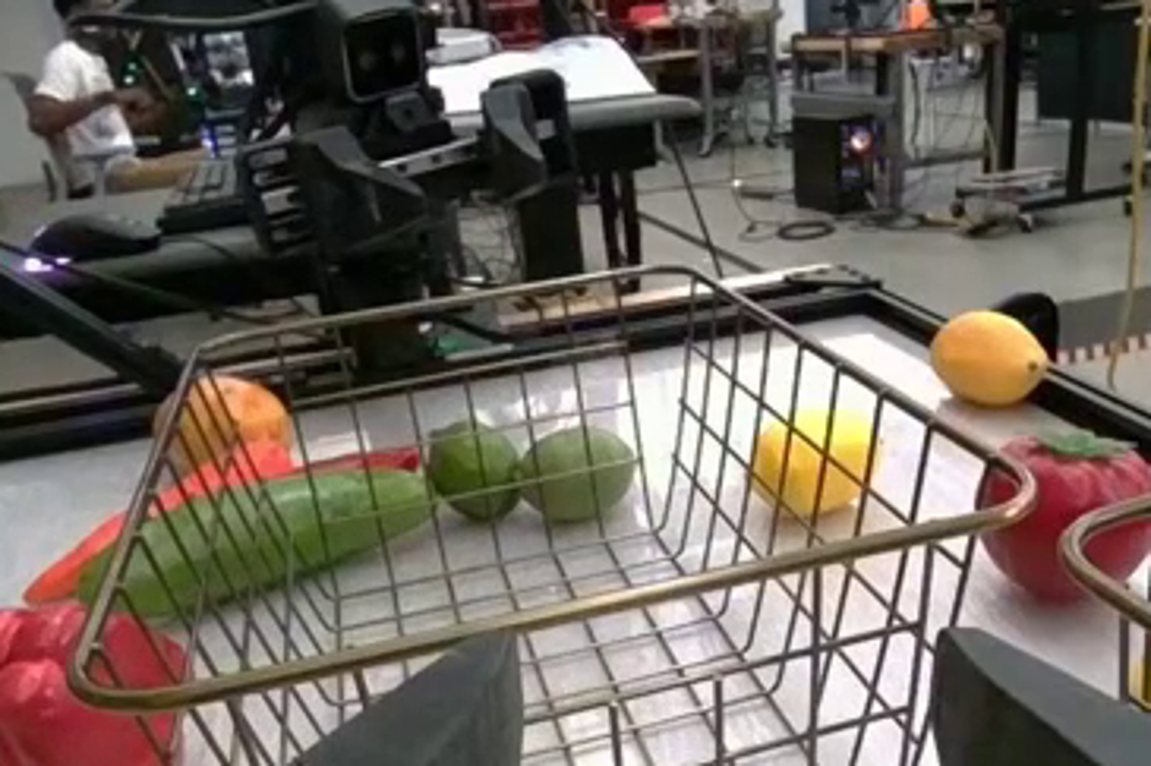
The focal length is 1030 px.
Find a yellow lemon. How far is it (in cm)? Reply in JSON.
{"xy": [786, 455], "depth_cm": 48.3}
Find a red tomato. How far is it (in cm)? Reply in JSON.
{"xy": [1086, 468], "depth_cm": 39.0}
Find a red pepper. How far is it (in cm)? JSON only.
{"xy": [48, 761], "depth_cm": 31.2}
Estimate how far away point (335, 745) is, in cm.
7.8
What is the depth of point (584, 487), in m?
0.513
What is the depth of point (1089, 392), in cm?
58.7
